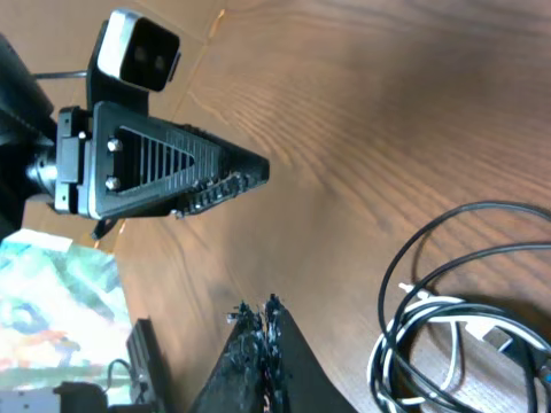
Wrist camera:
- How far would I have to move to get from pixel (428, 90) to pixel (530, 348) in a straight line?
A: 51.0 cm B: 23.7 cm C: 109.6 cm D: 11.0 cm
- B
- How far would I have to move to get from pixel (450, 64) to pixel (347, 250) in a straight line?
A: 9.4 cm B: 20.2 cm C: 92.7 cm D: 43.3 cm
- B
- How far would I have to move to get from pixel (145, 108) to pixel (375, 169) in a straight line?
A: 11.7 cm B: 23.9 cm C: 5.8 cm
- B
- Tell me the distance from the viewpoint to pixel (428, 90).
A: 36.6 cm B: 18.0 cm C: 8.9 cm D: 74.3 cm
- A
